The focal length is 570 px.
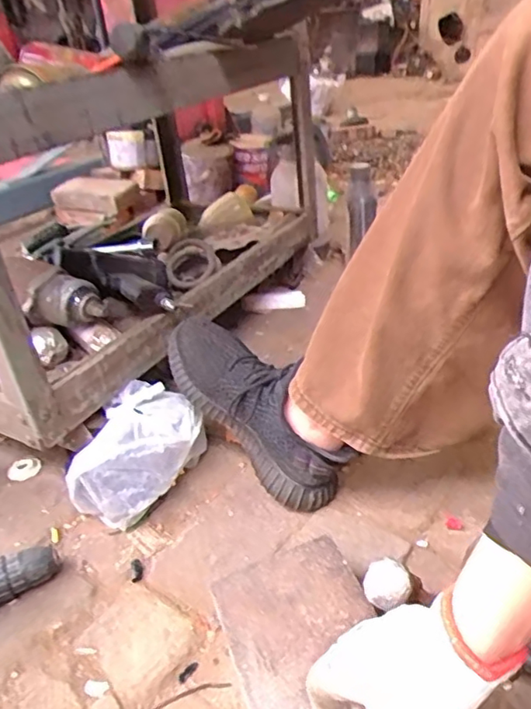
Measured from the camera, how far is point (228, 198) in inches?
43.36

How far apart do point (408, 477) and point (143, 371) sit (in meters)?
0.355

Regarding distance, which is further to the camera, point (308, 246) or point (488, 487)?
point (308, 246)

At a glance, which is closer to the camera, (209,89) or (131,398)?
(131,398)

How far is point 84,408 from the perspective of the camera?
65.6 centimetres

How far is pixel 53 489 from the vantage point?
0.688 metres

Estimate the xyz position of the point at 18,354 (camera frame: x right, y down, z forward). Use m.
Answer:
(-0.247, 0.000, 0.565)

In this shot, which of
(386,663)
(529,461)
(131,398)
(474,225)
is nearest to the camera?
(529,461)

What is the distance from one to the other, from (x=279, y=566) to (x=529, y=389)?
295mm

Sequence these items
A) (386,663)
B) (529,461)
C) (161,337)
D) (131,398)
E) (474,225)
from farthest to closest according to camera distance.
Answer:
(161,337) → (131,398) → (474,225) → (386,663) → (529,461)

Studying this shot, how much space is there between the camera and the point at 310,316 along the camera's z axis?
1.081 metres

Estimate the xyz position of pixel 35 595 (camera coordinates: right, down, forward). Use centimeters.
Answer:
(-22.7, 23.7, 55.7)

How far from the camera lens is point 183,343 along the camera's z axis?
2.178ft

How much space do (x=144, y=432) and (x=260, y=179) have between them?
3.904 feet

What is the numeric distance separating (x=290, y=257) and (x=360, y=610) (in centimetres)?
73.8

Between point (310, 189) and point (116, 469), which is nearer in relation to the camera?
point (116, 469)

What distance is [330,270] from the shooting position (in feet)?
3.816

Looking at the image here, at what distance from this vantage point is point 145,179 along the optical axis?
1614 millimetres

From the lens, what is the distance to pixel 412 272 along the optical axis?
44.5cm

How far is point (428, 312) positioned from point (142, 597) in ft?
1.249

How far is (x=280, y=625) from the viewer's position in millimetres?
454

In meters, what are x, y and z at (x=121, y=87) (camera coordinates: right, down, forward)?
(-0.171, -0.317, 0.673)

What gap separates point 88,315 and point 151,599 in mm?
339
